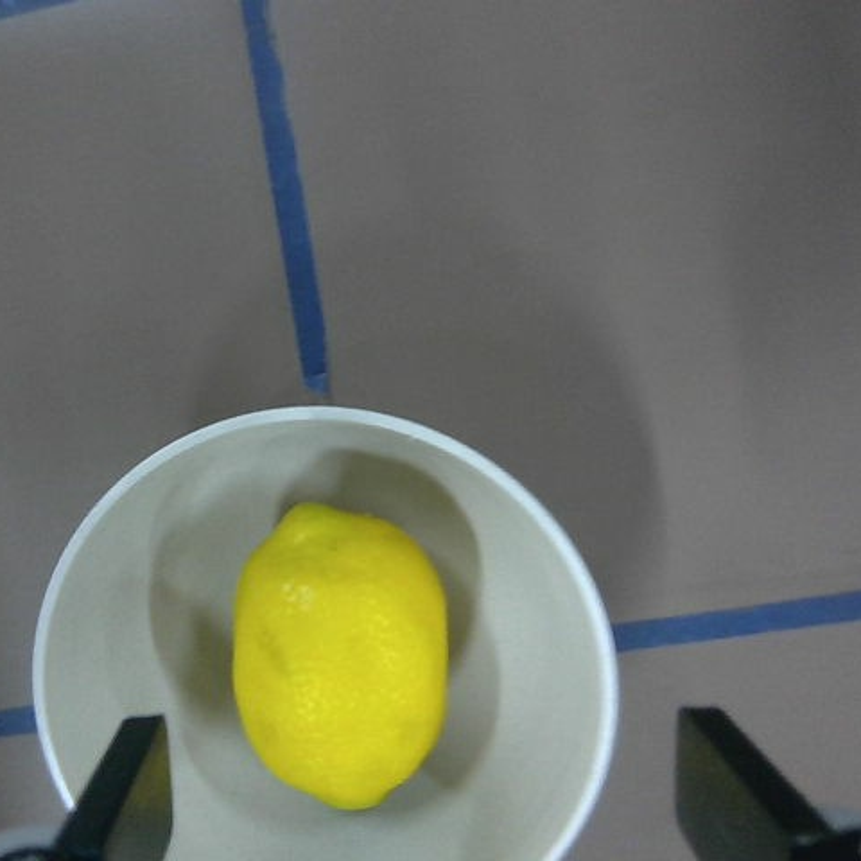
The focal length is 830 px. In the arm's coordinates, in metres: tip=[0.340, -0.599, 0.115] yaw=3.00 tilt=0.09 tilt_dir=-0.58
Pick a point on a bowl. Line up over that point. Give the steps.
Bowl: at (133, 626)
Spot straight below the gripper: (421, 629)
Offset right in the picture ≈ -0.085 m
Offset up in the picture ≈ -0.003 m
Picture right, in the arm's axes = (cos(yaw), sin(yaw)) = (cos(3.00), sin(3.00)) = (-0.990, 0.141)
Picture up, in the arm's axes = (-sin(yaw), cos(yaw)) = (-0.141, -0.990)
Move = offset right · picture right + offset up · picture up = -0.085 · (-0.990, 0.141) + (-0.003) · (-0.141, -0.990) = (0.085, -0.009) m
New position = tip + move = (0.340, -0.599) + (0.085, -0.009) = (0.425, -0.608) m
Length of the move = √(0.085² + (-0.009)²) = 0.085 m
Lined up before the move (within 0.02 m)? 0.085 ≥ 0.02, so no
